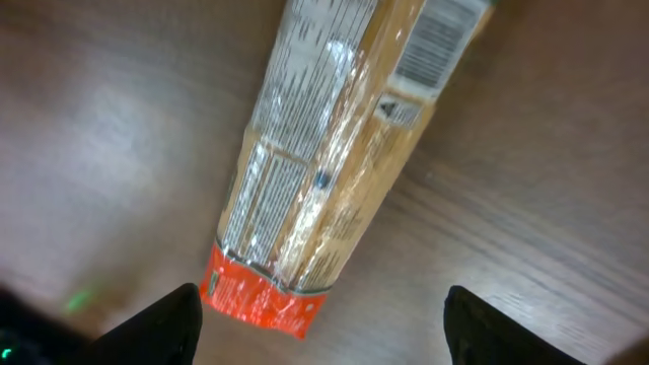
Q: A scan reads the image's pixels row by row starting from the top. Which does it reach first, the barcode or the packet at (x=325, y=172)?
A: the barcode
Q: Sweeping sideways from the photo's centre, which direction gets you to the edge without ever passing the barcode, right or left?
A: left
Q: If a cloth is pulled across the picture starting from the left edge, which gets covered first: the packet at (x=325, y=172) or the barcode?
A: the packet
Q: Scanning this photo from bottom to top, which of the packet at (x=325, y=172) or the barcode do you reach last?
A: the barcode
